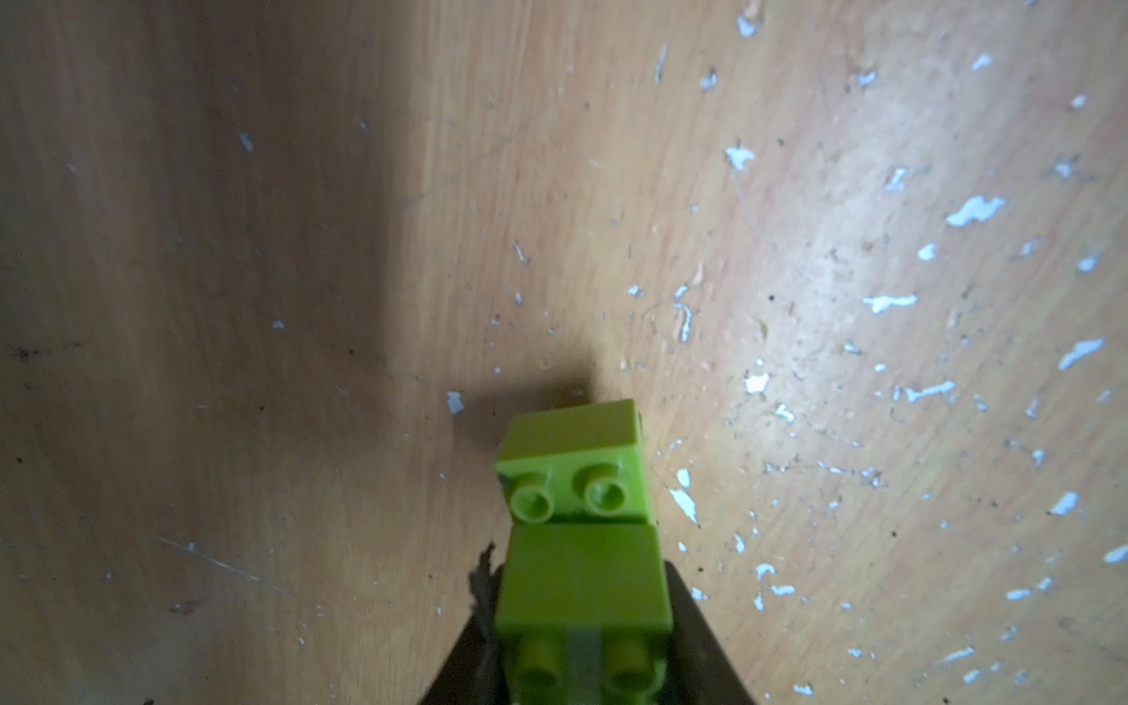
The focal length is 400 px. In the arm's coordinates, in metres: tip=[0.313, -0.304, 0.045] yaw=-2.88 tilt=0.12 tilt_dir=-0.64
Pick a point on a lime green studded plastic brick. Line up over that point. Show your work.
Lime green studded plastic brick: at (570, 466)
Spot straight below the gripper: (586, 481)
Error right in the picture ≈ -0.001 m
Error up in the picture ≈ 0.034 m
Picture right, in the arm's axes = (cos(yaw), sin(yaw)) = (cos(-2.88), sin(-2.88)) = (-0.966, -0.259)
Picture up, in the arm's axes = (-sin(yaw), cos(yaw)) = (0.259, -0.966)
Move = error right * picture right + error up * picture up = -0.001 * (-0.966, -0.259) + 0.034 * (0.259, -0.966) = (0.010, -0.033) m
New position = tip + move = (0.313, -0.304) + (0.010, -0.033) = (0.323, -0.337) m
Length of the move = sqrt(0.010^2 + (-0.033)^2) = 0.034 m
Lined up before the move (within 0.02 m)? 0.034 >= 0.02, so no
